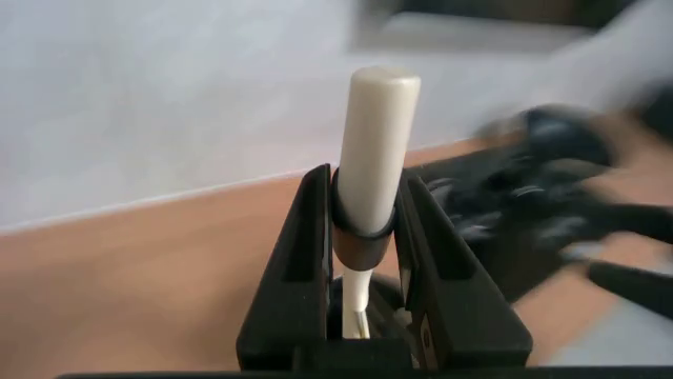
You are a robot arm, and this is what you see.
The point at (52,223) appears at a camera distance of 57 cm.
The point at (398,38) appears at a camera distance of 75 cm.
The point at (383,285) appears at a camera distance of 37 cm.
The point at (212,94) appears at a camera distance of 62 cm.
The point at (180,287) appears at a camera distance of 53 cm.
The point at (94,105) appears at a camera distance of 52 cm.
